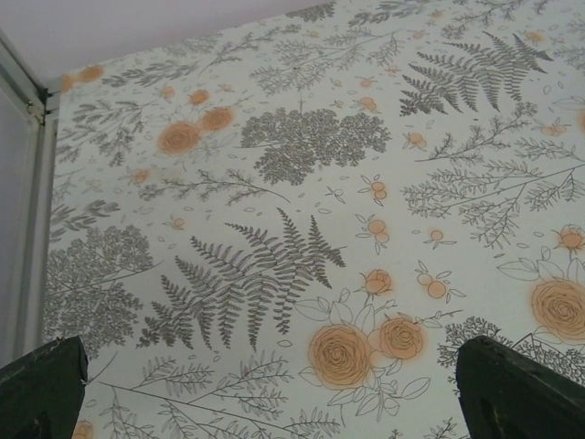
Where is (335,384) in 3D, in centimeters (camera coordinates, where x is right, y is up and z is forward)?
(2.6, -10.2, 24.7)

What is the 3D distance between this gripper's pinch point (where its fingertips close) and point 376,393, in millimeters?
174

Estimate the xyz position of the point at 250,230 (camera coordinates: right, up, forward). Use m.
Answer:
(-0.033, -0.009, 0.307)

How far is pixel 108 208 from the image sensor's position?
327 millimetres

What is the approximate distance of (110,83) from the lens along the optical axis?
41.3 cm

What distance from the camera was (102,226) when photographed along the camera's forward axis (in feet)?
1.044

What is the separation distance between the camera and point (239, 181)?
1.092ft

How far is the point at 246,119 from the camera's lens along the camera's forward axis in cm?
37.0

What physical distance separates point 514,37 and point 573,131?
125 mm

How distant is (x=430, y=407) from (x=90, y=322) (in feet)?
0.763

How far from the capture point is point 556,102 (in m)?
0.354

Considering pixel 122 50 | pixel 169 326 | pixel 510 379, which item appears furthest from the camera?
pixel 122 50

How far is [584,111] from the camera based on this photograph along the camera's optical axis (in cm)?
34.7

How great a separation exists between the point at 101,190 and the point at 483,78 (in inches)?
14.28

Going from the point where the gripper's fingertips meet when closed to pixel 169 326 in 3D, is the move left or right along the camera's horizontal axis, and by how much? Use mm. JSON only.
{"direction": "left", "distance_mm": 81}

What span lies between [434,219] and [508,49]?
21.2cm

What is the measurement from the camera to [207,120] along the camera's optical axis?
37.3 cm

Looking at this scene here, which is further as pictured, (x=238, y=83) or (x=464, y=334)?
(x=238, y=83)

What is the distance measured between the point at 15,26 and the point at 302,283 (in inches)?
15.96

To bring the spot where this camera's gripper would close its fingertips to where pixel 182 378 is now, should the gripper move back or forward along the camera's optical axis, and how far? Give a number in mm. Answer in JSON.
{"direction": "forward", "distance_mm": 158}

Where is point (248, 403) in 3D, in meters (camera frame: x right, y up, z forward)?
(-0.028, -0.114, 0.243)

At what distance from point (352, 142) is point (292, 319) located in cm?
16.4

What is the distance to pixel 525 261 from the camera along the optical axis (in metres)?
0.282

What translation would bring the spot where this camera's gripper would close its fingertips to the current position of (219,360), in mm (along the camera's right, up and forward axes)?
(-43, -59, 163)

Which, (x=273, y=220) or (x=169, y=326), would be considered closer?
(x=169, y=326)

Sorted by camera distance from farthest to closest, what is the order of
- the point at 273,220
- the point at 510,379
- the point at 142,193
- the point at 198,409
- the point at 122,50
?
the point at 122,50 → the point at 142,193 → the point at 273,220 → the point at 198,409 → the point at 510,379

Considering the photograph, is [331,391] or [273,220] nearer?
[331,391]
